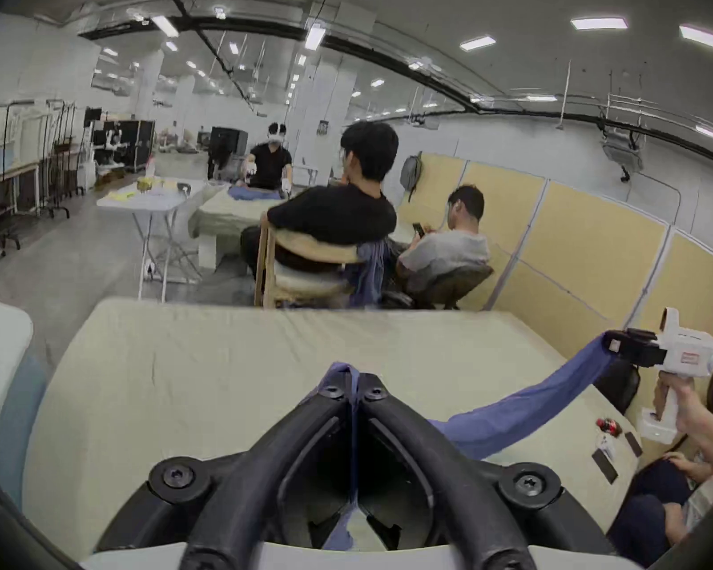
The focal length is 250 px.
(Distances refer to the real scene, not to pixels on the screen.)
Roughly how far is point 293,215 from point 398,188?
283.5 cm

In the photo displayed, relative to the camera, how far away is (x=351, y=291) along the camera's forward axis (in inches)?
48.72

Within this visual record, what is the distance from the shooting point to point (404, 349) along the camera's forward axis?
0.85m

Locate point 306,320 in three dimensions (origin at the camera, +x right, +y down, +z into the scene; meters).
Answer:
(-0.169, 0.123, 0.847)

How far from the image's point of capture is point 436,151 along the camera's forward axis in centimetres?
294.8

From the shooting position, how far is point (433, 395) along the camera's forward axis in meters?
0.68

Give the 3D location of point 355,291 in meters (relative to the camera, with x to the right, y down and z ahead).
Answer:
(-0.006, 0.029, 1.204)

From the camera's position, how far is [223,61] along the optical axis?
4.19 m

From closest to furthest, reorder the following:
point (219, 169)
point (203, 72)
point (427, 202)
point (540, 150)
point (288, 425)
point (288, 425), point (427, 202), point (219, 169), point (203, 72), point (540, 150)

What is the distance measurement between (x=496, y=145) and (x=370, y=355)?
25.856 feet

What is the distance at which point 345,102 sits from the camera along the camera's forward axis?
499.9 cm

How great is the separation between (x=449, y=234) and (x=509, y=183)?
3.706 ft

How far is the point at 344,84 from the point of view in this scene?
15.564 ft

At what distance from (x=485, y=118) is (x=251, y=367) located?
8797 millimetres

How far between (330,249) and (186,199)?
0.76 metres

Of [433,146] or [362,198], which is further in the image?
[433,146]

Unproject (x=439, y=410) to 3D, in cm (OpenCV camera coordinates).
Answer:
(22.9, 35.5, 63.6)

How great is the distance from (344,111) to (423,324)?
19.604 ft

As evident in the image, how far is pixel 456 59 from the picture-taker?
492.6cm

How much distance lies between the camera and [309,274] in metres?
1.23

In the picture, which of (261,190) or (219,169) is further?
(219,169)

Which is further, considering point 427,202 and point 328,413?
point 427,202

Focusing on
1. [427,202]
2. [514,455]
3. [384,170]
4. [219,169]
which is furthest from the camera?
[219,169]
